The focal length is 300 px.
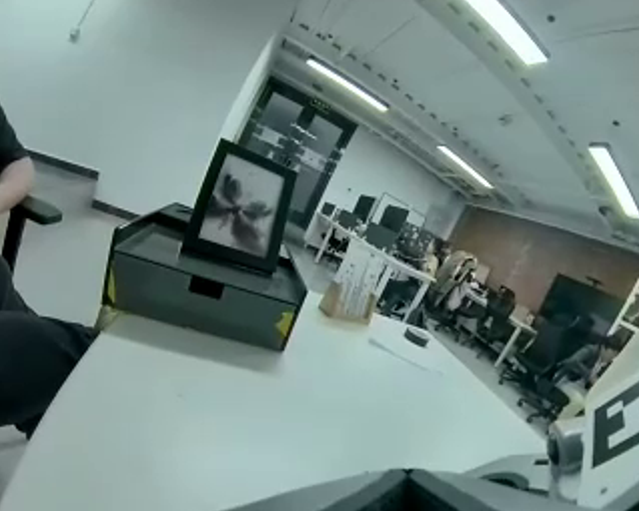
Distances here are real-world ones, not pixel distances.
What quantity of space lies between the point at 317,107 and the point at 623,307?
5.513m

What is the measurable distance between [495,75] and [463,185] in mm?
2759

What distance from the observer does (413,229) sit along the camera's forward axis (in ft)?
9.986

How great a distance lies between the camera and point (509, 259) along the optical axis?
4418 mm

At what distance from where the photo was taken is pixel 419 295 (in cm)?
313.4

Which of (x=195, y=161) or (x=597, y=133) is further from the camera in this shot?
(x=195, y=161)

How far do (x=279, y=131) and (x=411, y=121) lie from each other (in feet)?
7.334

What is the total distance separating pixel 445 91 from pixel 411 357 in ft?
12.874

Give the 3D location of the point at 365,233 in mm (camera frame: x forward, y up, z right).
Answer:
(3762, 280, 553)

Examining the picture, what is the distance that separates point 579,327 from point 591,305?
1.118m

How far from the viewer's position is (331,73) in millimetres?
3723

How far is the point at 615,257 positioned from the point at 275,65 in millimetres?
5977

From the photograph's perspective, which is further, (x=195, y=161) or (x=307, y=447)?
(x=195, y=161)

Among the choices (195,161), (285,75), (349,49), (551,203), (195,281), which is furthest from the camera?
(285,75)

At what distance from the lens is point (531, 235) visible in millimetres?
4267

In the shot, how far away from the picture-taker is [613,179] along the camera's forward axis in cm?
202.7

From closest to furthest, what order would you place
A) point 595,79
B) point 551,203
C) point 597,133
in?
point 595,79 → point 597,133 → point 551,203

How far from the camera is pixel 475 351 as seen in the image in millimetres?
3977

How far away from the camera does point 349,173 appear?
16.870 ft

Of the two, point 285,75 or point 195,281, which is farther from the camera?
point 285,75

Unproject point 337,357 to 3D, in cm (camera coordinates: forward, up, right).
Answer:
(38.9, -13.4, 2.0)

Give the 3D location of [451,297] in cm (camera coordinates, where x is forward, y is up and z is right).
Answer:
(349.9, -48.8, 162.7)

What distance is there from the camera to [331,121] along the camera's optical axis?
5360 mm
